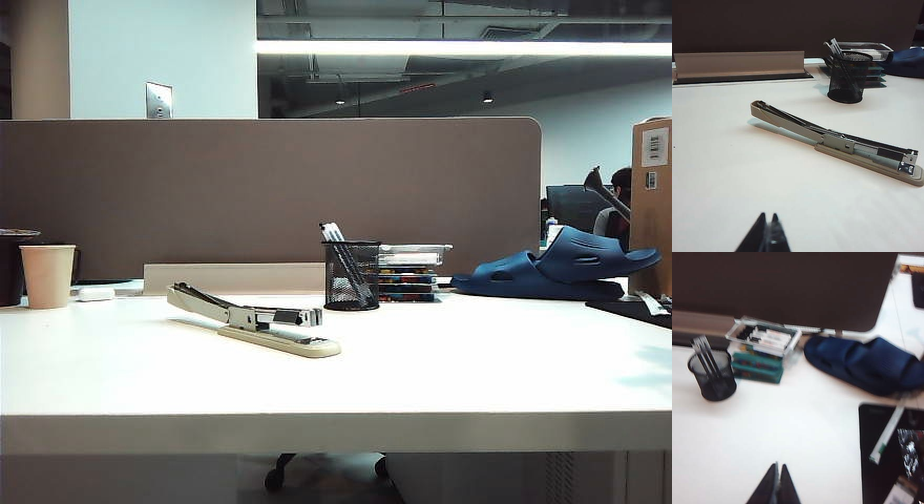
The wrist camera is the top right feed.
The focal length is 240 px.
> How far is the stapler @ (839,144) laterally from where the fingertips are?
8.0 cm right.
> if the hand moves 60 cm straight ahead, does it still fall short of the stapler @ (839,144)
No.
